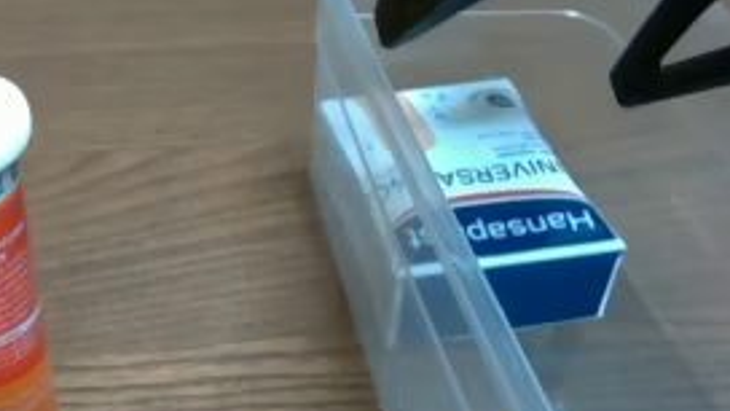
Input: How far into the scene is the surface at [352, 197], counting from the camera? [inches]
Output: Roughly 11.6 in
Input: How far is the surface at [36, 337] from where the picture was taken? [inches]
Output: Roughly 7.2 in
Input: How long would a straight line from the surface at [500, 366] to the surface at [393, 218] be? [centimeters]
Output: Roughly 7.5 cm
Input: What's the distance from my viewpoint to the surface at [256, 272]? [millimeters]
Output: Roughly 328 mm
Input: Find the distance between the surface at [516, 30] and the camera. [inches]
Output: Roughly 14.4 in
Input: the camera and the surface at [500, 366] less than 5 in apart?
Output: No
